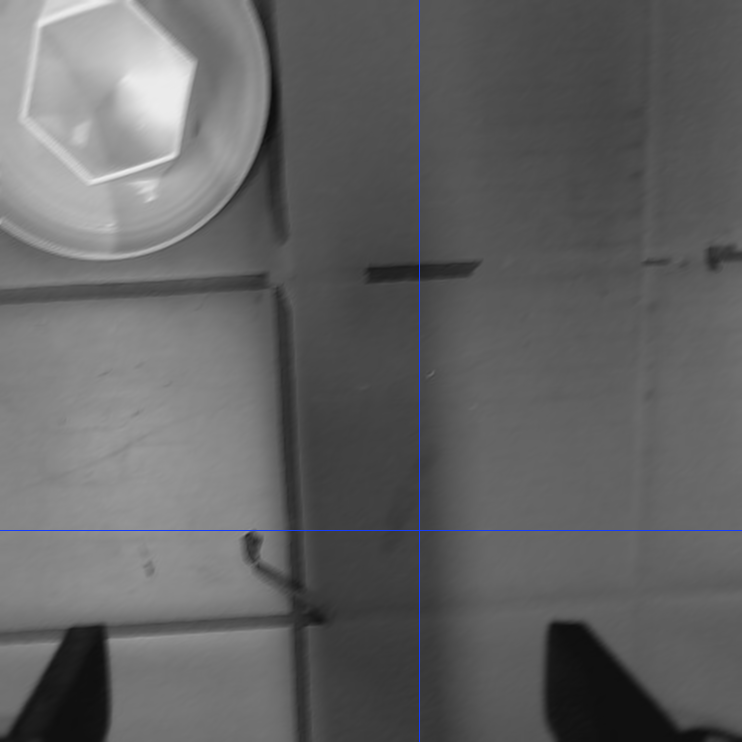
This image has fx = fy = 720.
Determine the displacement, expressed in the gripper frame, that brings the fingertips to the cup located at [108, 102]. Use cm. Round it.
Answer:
11 cm to the left; 19 cm up; 30 cm forward
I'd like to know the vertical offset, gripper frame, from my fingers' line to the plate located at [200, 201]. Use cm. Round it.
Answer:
13 cm up
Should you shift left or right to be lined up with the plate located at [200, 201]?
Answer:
Left
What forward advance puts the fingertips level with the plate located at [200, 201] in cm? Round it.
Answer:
30 cm
